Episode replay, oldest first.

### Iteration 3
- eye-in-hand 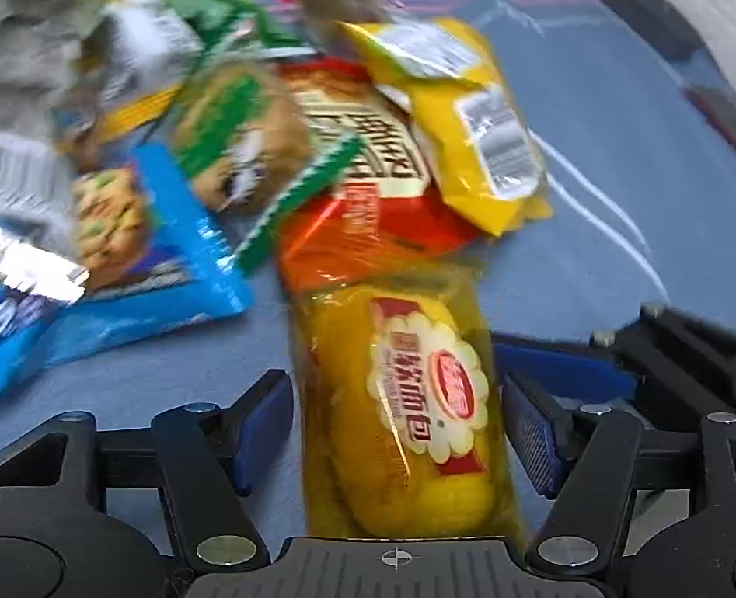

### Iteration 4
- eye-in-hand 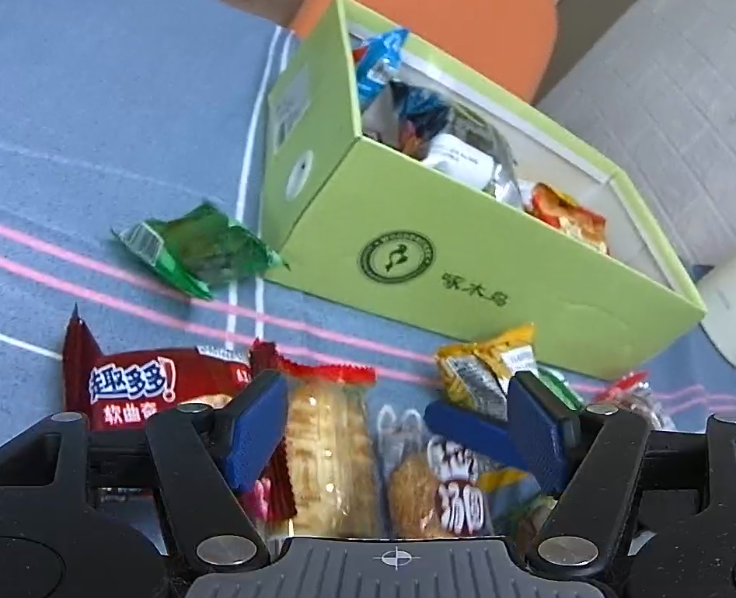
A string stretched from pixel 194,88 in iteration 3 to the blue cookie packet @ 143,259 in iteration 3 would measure 3.3 in.
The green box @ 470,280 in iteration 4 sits 11.4 in from the camera.
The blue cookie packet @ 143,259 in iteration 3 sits 6.3 in from the camera.
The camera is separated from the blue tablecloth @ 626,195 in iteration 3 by 12.4 in.
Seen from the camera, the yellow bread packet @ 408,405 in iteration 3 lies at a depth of 5.4 in.
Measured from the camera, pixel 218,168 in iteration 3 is 7.2 in away.
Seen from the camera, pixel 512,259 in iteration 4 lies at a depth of 11.0 in.
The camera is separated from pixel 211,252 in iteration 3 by 7.0 in.
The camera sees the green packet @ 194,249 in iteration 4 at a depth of 8.7 in.
